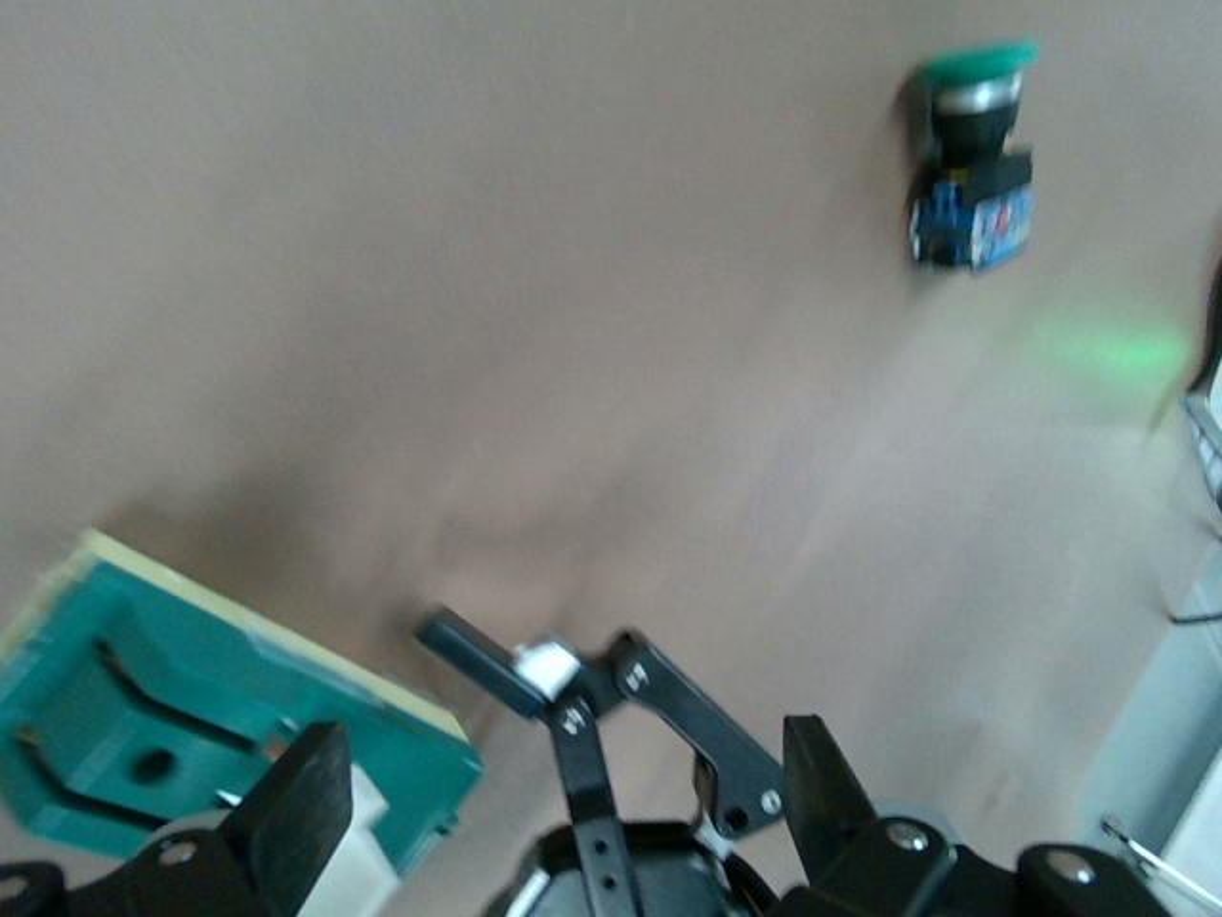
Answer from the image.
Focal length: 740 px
**Tell me the actual length of the green-capped button.**
Approximately 77mm

